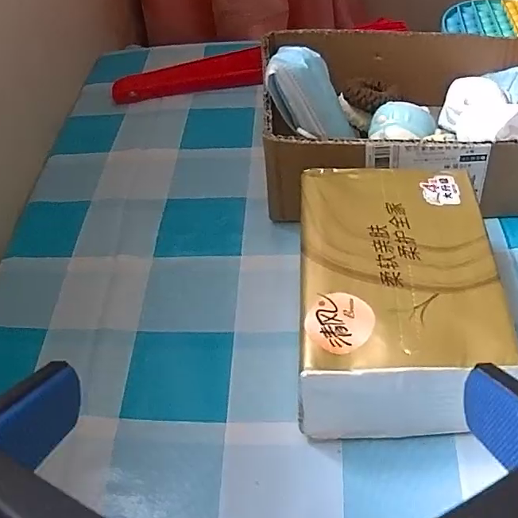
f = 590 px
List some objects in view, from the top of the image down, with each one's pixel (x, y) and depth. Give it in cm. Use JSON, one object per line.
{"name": "red plastic object", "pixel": [240, 67], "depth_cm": 50.9}
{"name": "blue face mask", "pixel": [298, 84], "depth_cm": 35.9}

